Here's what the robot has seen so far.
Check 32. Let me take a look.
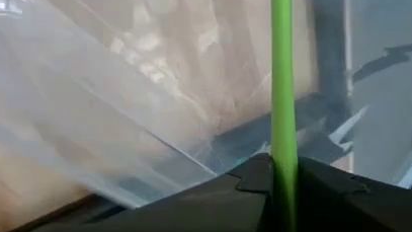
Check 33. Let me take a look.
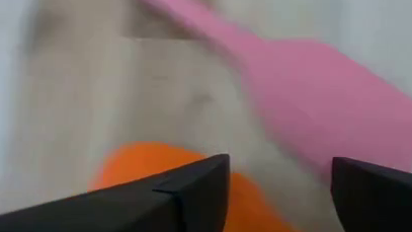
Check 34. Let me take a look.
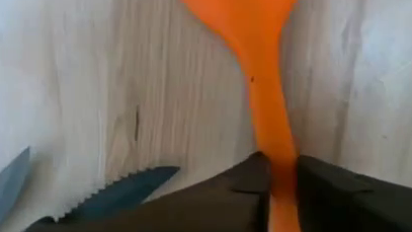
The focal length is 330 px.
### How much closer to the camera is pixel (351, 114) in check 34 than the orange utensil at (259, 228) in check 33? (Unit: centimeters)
2.4 centimeters

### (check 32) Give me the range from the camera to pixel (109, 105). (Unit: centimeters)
25.1 centimeters

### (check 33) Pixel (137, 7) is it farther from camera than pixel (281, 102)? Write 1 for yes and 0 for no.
1

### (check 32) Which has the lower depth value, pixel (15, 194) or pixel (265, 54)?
Pixel (15, 194)

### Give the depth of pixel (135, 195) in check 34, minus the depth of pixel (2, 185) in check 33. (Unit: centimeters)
-3.8 centimeters

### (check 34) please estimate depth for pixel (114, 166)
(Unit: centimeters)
10.1 centimeters

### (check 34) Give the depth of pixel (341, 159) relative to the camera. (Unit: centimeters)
9.0 centimeters

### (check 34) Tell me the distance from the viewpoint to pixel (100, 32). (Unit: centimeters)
9.2 centimeters

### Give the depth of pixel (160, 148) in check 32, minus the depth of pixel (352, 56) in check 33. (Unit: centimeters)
16.3 centimeters

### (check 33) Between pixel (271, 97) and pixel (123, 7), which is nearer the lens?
Pixel (271, 97)

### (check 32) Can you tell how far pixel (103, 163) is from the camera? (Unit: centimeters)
26.5 centimeters

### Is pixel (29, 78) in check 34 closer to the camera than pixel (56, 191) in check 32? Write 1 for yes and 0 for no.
1

